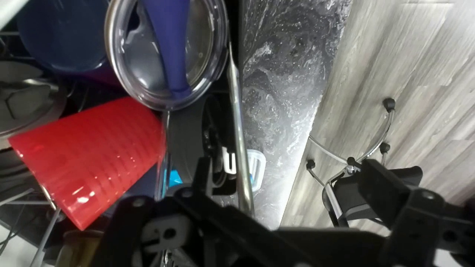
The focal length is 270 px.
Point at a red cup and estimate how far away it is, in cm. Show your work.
Position in the image: (100, 155)
Opposite edges: (67, 116), (130, 187)
Size in pixels = sqrt((130 - 67)**2 + (187 - 116)**2) = 95 px
Actual size ~ 6.4 cm
Depth = focal length * actual size / size in pixels = 270 * 6.4 / 95 = 18.2 cm
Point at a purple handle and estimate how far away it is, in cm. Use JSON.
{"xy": [169, 41], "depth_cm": 16.5}
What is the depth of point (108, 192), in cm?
18.3
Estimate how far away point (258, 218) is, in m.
0.766
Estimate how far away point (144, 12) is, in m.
0.150
